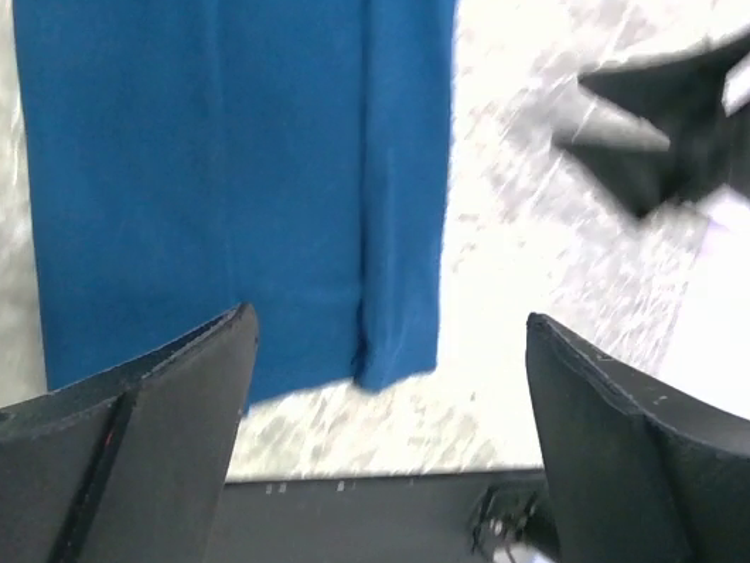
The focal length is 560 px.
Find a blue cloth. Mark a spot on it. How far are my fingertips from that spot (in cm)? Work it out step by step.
Where the fingertips would meet: pixel (389, 322), depth ≈ 14.9 cm
Blue cloth: pixel (235, 77), depth ≈ 29.3 cm
Ahead = object depth − fingertip depth = 29.3 − 14.9 = 14.4 cm
Right of the fingertips ≈ -8.7 cm
Down from the fingertips ≈ -11.3 cm
Straight-line distance = √(ahead² + right² + down²) = √(14.4² + (-8.7)² + (-11.3)²) = 20.3 cm
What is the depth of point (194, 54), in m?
0.28
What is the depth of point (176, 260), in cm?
29.2
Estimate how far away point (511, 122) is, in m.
0.46
